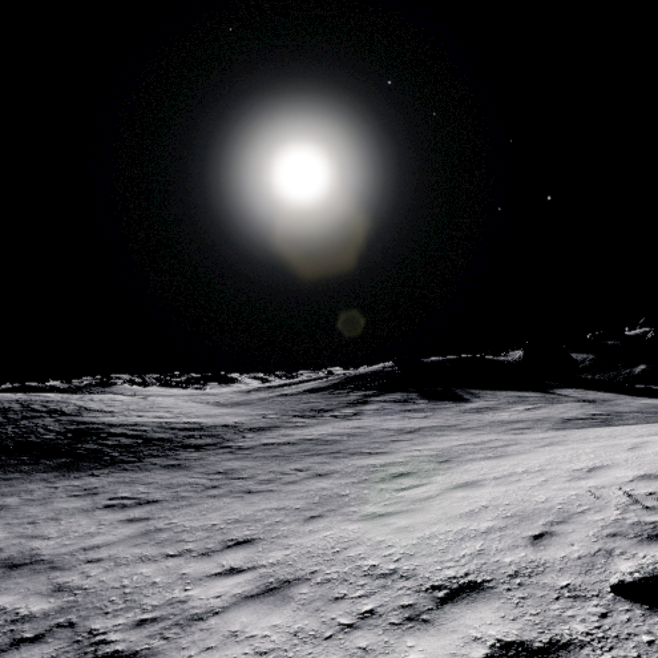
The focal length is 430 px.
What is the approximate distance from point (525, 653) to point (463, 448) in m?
9.16

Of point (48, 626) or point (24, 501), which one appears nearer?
point (48, 626)

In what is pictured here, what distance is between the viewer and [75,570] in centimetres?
652

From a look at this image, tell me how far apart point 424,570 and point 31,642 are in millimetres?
4396

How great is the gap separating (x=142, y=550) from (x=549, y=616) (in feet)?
20.9

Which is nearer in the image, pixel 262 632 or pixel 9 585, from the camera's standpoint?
pixel 262 632

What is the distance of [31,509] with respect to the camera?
395 inches

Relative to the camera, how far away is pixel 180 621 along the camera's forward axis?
4468 millimetres

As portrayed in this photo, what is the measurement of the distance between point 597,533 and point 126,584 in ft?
19.7

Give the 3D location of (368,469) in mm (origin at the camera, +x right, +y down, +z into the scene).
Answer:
(1030, 3619, 10342)

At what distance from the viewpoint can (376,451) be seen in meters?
12.8

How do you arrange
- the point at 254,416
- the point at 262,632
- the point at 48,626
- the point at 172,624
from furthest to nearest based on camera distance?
the point at 254,416
the point at 48,626
the point at 172,624
the point at 262,632

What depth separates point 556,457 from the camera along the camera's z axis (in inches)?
307

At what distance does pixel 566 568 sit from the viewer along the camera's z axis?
3.59m

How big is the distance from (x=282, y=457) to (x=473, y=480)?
6937 millimetres

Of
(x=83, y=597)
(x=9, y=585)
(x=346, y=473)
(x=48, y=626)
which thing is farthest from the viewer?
(x=346, y=473)

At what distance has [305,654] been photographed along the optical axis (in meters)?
3.26

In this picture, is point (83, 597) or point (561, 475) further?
point (561, 475)

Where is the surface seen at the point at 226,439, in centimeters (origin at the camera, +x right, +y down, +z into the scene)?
(-398, 452, 1690)

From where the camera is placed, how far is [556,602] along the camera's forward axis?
3.12m

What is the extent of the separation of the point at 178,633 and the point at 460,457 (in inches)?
304

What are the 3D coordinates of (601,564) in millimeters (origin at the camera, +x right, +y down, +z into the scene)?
(2488, 2168, 3504)

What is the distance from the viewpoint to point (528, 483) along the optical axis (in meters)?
6.47
